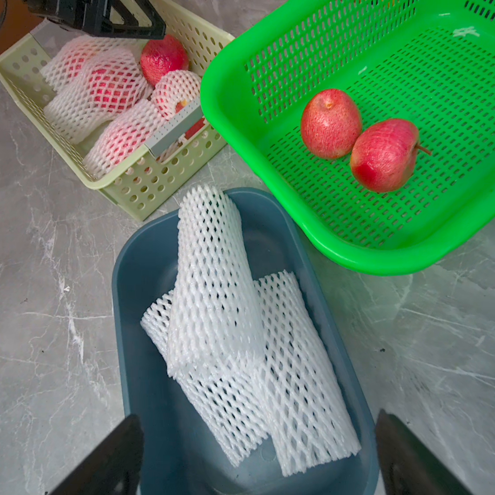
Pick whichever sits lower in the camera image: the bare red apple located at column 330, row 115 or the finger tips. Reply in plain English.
The finger tips are lower in the camera image.
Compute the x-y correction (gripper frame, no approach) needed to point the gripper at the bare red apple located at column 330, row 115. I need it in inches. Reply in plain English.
In the gripper's own frame, pointing the fingers straight at the bare red apple located at column 330, row 115 calls for a shift of 2.6 in to the right and 3.0 in up.
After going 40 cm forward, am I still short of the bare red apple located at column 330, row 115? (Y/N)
N
